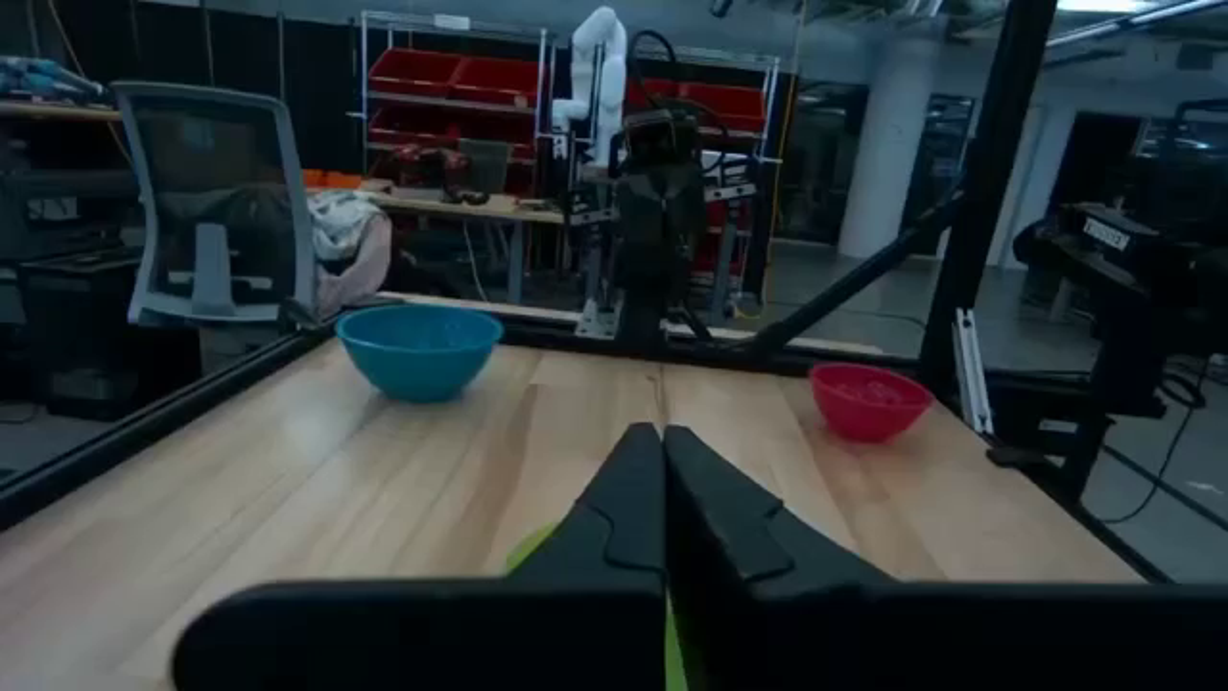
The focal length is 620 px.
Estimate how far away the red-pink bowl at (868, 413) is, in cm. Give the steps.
Physical size: about 9.9 cm
Edge pixels: (818, 404), (929, 404)
Size in the image = 929 - 818 = 111 px
Depth = focal length * physical size / size in the image = 620 * 9.9 / 111 = 55.3 cm
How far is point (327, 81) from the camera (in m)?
3.851
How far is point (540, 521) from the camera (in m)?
0.420
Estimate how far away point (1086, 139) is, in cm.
467.3
